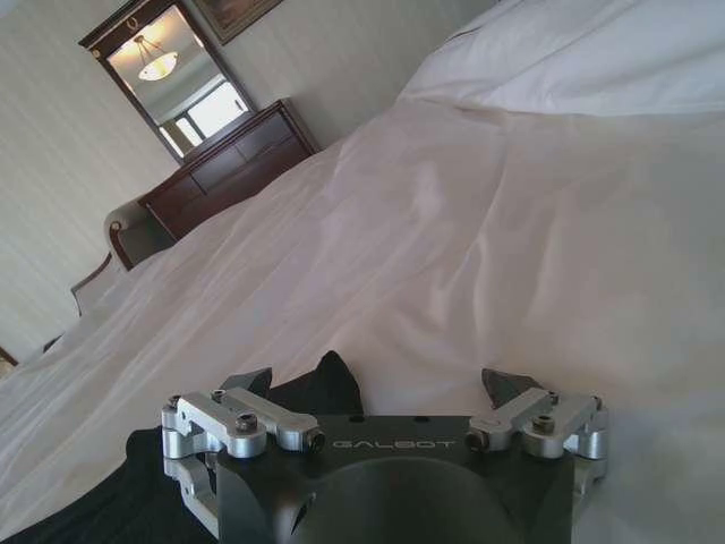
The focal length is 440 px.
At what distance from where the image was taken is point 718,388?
0.128 m

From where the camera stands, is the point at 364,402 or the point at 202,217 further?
the point at 202,217

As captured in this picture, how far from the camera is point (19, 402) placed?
0.719 meters

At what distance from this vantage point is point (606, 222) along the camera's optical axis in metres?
0.217

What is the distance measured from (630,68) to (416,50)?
3085 millimetres

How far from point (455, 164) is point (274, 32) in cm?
301.5

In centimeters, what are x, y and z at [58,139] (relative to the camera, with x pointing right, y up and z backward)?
(-213.2, 98.4, -314.4)

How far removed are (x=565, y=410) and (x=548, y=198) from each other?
0.569 ft

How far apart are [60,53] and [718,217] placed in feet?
12.418

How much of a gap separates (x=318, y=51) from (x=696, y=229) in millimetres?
3240

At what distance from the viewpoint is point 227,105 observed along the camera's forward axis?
311.3 centimetres

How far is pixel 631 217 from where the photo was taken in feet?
0.690

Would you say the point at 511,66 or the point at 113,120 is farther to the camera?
the point at 113,120

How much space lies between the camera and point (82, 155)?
3.192 metres

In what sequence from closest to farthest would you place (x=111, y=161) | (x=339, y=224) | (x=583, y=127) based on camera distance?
(x=583, y=127), (x=339, y=224), (x=111, y=161)

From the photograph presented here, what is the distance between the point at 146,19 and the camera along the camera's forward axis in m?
2.862

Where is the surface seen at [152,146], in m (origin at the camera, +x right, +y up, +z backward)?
(-1.476, 0.945, -3.191)

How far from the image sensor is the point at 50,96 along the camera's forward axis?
3.036 meters

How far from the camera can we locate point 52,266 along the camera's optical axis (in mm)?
3493

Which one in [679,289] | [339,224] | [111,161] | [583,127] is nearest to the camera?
[679,289]

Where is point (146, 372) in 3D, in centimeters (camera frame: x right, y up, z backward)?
(-21.4, -9.7, -45.0)

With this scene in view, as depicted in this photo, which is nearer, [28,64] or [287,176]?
[287,176]

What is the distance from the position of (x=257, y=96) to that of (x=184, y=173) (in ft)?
2.548
